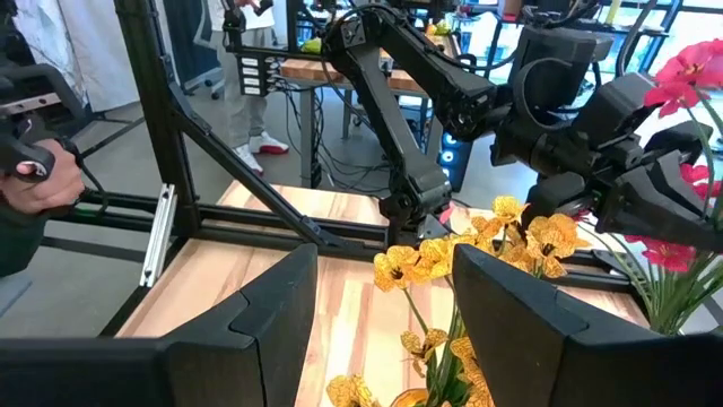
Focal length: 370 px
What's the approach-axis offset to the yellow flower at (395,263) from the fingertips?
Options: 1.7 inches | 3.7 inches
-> 3.7 inches
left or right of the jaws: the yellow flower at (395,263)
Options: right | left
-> right
